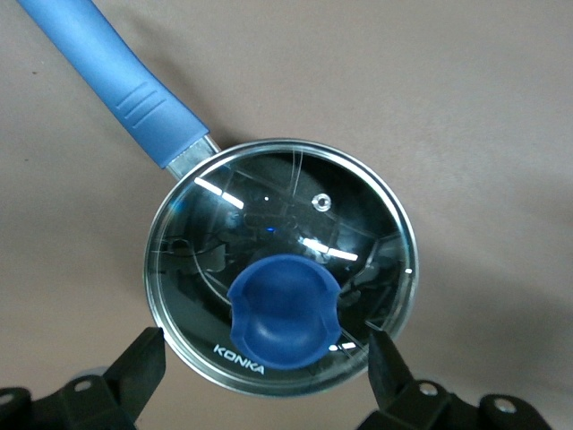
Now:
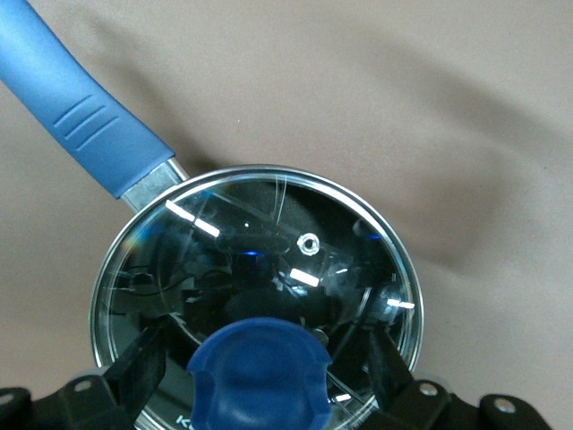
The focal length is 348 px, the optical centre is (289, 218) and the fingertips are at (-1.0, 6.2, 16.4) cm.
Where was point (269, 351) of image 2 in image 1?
[291, 283]
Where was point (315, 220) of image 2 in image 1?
[326, 185]
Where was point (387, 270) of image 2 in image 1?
[388, 228]
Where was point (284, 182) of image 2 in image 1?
[300, 152]
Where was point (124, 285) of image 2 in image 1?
[164, 249]
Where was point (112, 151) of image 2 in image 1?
[161, 128]
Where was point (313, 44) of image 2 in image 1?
[323, 35]
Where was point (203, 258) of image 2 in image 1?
[230, 227]
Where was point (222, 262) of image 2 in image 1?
[247, 233]
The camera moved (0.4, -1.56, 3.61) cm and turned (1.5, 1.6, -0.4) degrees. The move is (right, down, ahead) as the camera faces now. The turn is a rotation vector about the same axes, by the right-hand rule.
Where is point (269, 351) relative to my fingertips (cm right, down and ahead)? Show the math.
Match in image 1: (291, 283)
Lens distortion: small
Without the rotation = (291, 283) rotated by (-1.5, -1.6, 0.4) degrees = (281, 292)
Shift in y = 292 - 351 = -59 px
Pixels from centre = 292 - 218 = 74 px
Depth = (focal length * move down - pixels from centre * move ahead) / shift = (348 * (-1.56) - 74 * 3.61) / (-59) = (-542.88 - 267.14) / (-59) = -810.02 / (-59) = 13.7 cm
Right of the camera = (x - centre x) * depth / focal length = (269 - 289) * 13.7 / 348 = -0.8 cm
Down from the camera = (y - centre y) * depth / focal length = (351 - 218) * 13.7 / 348 = 5.2 cm
Offset = (right, down, depth) - fingertips = (-0.8, 5.2, 13.7) - (-1.0, 6.2, 16.4) = (0.2, -1.0, -2.7) cm
Would closing now pinch that exact spot? maybe
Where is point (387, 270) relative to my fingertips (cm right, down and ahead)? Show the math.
Match in image 1: (388, 228)
Lens distortion: small
Without the rotation = (388, 228) rotated by (-1.5, -1.6, 0.4) degrees = (378, 238)
Shift in y = 238 - 270 = -32 px
Pixels from centre = 238 - 218 = 20 px
Depth = (focal length * move down - pixels from centre * move ahead) / shift = (348 * (-1.56) - 20 * 3.61) / (-32) = (-542.88 - 72.2) / (-32) = -615.08 / (-32) = 19.2 cm
Right of the camera = (x - centre x) * depth / focal length = (387 - 289) * 19.2 / 348 = 5.4 cm
Down from the camera = (y - centre y) * depth / focal length = (270 - 218) * 19.2 / 348 = 2.9 cm
Offset = (right, down, depth) - fingertips = (5.4, 2.9, 19.2) - (-1.0, 6.2, 16.4) = (6.4, -3.3, 2.8) cm
Would closing now pinch that exact spot? no
